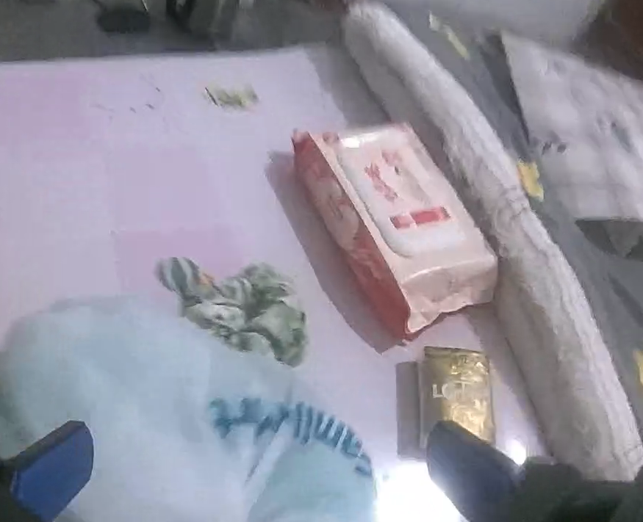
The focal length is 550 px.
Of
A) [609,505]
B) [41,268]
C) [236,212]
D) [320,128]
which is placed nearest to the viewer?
[609,505]

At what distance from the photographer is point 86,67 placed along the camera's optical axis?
498 millimetres

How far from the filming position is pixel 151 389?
0.220 m

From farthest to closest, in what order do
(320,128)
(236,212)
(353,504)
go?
(320,128), (236,212), (353,504)

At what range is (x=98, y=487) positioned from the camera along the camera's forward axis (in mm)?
185

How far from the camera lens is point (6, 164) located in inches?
15.32

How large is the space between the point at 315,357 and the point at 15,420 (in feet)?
0.752

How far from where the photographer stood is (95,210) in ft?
1.293

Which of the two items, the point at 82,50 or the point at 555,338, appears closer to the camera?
the point at 555,338

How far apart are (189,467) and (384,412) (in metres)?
0.202

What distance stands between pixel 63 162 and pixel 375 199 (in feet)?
0.835

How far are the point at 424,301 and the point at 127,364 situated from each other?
0.246 meters

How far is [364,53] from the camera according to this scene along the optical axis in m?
0.563

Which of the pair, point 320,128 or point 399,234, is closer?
point 399,234

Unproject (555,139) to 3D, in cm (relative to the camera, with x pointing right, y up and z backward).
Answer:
(26.2, 13.8, -56.5)

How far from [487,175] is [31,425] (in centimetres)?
39.7

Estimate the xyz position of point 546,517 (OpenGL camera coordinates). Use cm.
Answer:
(3.6, -3.9, -7.3)

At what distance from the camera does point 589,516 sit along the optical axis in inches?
2.98

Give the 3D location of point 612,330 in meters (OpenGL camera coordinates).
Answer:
(0.259, -0.055, -0.435)

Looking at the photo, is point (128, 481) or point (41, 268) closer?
point (128, 481)

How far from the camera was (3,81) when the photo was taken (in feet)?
1.472

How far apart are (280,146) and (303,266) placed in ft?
0.455

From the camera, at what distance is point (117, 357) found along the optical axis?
8.91 inches
